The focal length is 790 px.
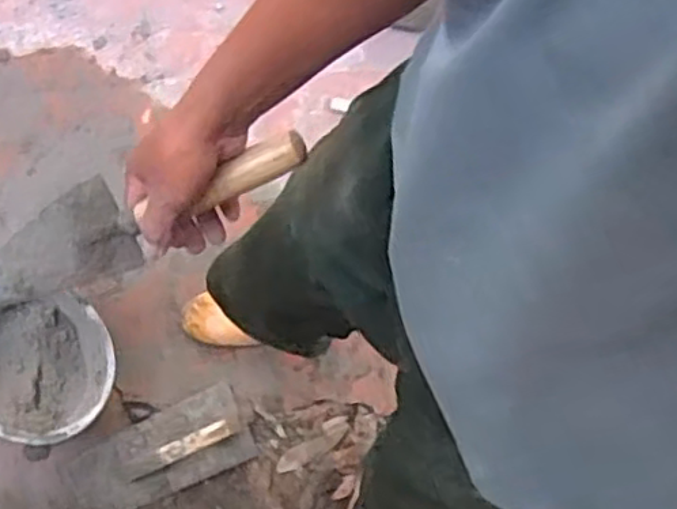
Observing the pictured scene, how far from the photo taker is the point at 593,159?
28.5cm

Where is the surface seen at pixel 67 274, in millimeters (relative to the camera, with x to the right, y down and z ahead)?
(-233, 18, 651)

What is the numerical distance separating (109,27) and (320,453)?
880 millimetres

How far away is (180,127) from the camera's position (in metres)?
0.53

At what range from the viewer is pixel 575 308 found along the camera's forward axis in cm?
33.0

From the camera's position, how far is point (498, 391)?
1.302 ft

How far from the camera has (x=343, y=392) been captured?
138.4 centimetres

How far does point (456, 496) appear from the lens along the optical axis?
74.5cm

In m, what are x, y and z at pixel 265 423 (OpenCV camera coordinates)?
(-0.129, 0.281, 1.344)

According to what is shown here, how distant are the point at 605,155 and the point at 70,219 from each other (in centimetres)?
46.4

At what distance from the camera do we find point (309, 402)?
1.37m

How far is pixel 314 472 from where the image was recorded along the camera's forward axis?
1.35m

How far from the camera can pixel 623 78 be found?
26.0 cm

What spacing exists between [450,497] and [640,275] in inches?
19.50

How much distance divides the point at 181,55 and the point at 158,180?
1.01m

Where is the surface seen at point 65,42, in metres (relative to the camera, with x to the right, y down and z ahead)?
(-0.528, -0.414, 1.449)
